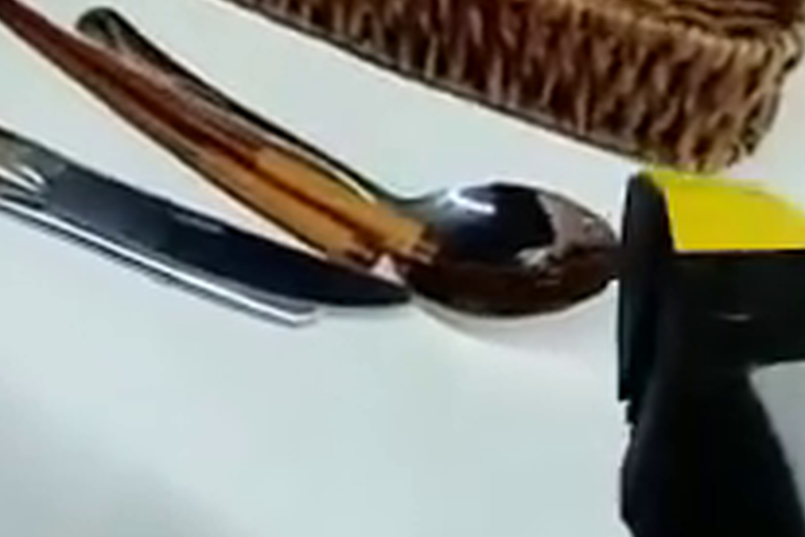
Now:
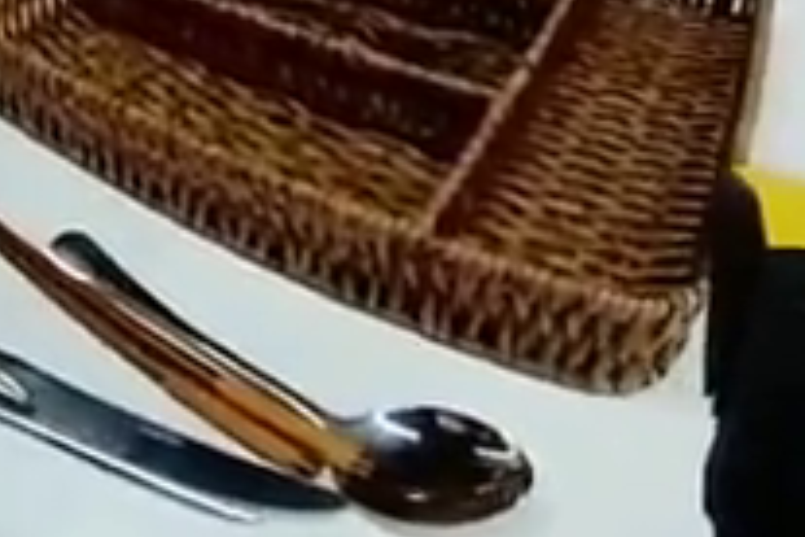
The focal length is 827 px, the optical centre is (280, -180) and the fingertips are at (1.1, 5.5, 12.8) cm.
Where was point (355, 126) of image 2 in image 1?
out of view
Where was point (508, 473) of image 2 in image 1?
[592, 252]
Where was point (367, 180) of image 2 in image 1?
out of view
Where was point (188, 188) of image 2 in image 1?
out of view
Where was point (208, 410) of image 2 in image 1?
[249, 193]
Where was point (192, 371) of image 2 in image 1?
[231, 148]
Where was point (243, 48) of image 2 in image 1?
out of view
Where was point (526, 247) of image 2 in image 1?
[594, 10]
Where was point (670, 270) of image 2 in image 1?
[748, 39]
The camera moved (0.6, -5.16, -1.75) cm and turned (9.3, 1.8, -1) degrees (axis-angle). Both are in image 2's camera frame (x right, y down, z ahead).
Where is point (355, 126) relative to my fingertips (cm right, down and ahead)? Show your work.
In image 1: out of view, so can't triangulate
Depth ≈ 34.7 cm
Right of the camera ≈ 3.3 cm
Down from the camera ≈ 13.6 cm
Offset = (right, down, depth) − fingertips = (3.3, 13.6, 34.7) − (1.1, 5.5, 12.8) = (2.2, 8.1, 21.9) cm
Is that point where the fingertips would close? no
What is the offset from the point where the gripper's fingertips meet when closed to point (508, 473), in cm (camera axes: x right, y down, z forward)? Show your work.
In image 1: (592, 252)
Lens distortion: too large to triangulate
Depth ≈ 17.1 cm
Right of the camera ≈ 6.4 cm
Down from the camera ≈ 18.4 cm
Offset = (right, down, depth) − fingertips = (6.4, 18.4, 17.1) − (1.1, 5.5, 12.8) = (5.3, 12.9, 4.3) cm
Is that point where the fingertips would close? no
